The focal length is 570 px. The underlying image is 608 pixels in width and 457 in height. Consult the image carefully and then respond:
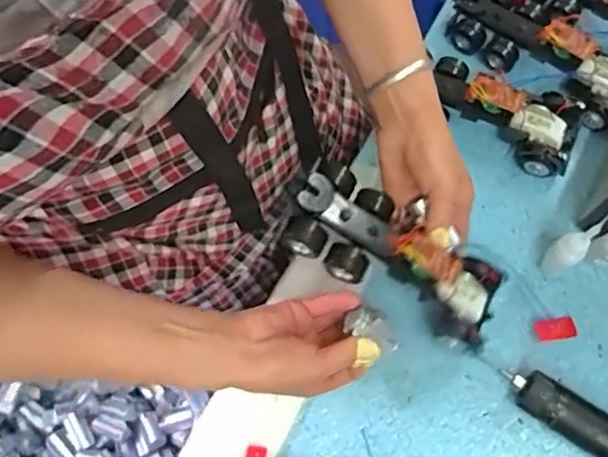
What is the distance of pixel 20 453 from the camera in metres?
0.770

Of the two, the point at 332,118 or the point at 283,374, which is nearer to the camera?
the point at 283,374

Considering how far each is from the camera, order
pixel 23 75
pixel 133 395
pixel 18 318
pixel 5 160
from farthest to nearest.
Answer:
pixel 133 395 > pixel 18 318 > pixel 5 160 > pixel 23 75

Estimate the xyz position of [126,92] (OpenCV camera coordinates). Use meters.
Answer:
(-0.070, -0.055, 0.236)

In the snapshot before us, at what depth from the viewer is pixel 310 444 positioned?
1.530ft

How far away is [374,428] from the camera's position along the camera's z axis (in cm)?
46.6

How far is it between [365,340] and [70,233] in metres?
0.225

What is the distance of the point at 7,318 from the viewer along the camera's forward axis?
1.151 feet

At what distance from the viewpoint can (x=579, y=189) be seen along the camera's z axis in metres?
0.513

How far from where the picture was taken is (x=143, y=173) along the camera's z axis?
402 mm

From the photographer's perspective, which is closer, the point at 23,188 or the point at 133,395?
the point at 23,188

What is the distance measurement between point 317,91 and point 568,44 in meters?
0.237

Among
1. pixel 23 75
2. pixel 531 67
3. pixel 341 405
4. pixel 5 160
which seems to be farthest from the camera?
pixel 531 67

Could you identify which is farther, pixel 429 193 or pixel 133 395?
pixel 133 395

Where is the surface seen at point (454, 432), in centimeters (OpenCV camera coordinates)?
(12.2, 16.4, 45.8)

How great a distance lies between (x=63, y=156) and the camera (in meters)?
0.242

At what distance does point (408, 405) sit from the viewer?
0.469 metres

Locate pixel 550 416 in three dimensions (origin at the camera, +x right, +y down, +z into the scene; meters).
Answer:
(0.190, 0.144, 0.430)

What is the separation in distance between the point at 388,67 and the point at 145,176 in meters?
0.188

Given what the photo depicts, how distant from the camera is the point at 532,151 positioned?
0.493 metres

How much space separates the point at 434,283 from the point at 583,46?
10.54 inches

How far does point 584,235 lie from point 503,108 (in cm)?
13.3

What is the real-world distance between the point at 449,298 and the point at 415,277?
0.114ft
